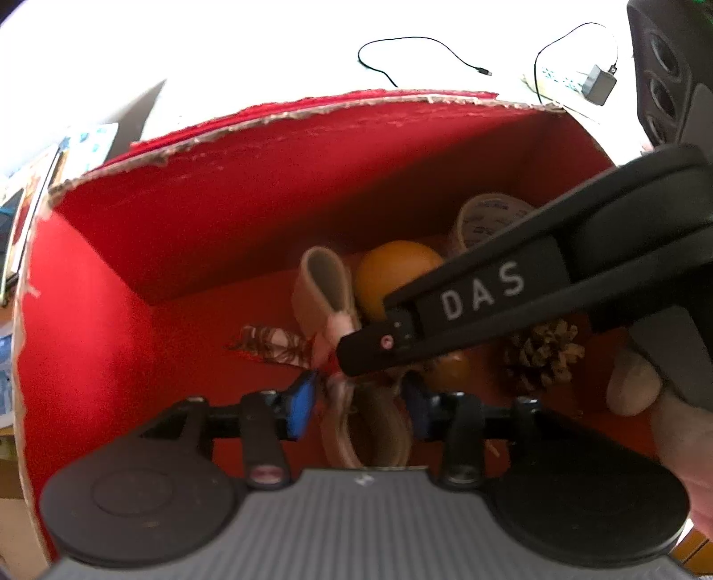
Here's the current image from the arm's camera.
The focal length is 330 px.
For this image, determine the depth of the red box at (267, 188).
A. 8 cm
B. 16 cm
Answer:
B
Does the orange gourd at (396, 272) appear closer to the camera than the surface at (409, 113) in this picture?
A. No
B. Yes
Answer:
A
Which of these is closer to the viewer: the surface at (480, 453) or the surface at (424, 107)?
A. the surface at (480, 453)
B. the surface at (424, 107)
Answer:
A
